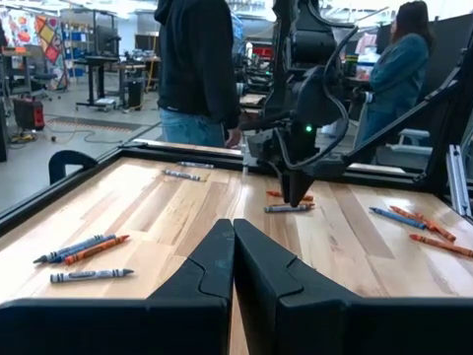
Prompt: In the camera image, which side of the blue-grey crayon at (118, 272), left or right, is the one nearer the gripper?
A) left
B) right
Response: B)

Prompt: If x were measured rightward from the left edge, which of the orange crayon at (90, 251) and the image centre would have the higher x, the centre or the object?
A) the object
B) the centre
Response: B)

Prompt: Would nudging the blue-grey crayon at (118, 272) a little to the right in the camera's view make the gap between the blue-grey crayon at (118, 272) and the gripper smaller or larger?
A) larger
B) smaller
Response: B)

